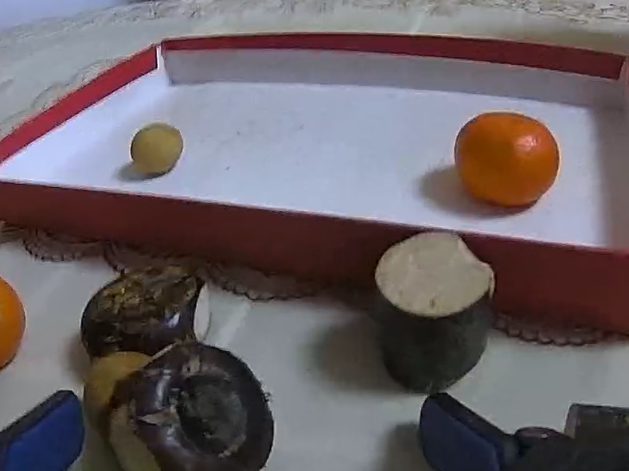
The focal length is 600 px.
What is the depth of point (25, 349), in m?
0.213
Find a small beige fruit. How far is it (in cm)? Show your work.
Location: (156, 148)
Edges: (156, 122), (156, 177)
Apparent span = 177 - 122 = 55 px
Real span: about 2.8 cm
Distance = focal length * real span / apparent span = 600 * 2.8 / 55 = 30.5 cm
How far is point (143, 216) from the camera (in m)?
0.231
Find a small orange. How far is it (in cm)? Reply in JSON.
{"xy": [506, 160], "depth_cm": 21.5}
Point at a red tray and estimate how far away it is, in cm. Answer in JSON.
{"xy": [270, 230], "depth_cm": 20.3}
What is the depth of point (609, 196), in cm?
22.2
